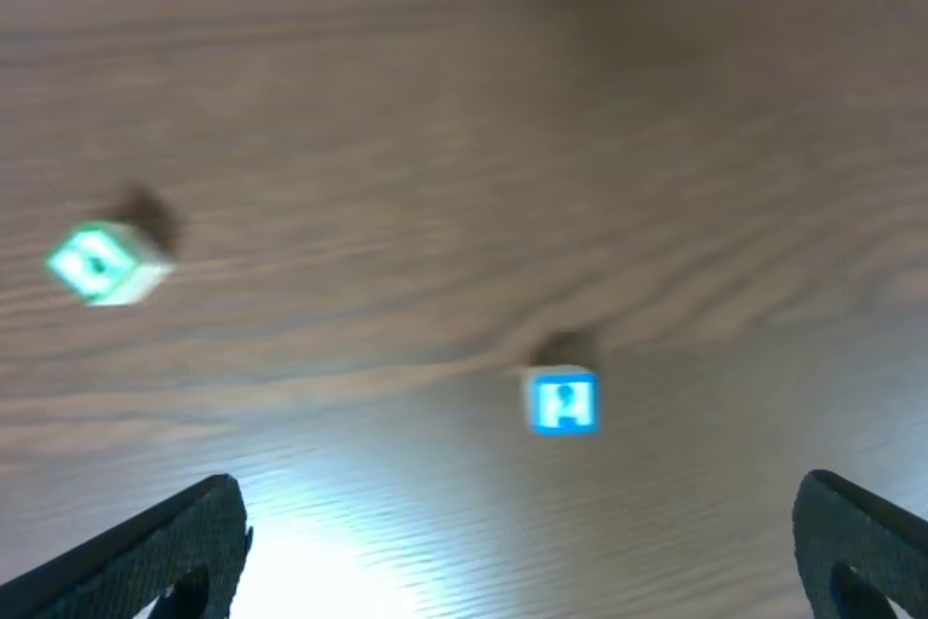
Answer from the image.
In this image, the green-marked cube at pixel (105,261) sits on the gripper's left.
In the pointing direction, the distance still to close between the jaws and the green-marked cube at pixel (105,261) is 6.6 inches.
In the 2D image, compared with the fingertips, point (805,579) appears lower.
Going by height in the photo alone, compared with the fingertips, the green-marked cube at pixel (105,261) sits higher.
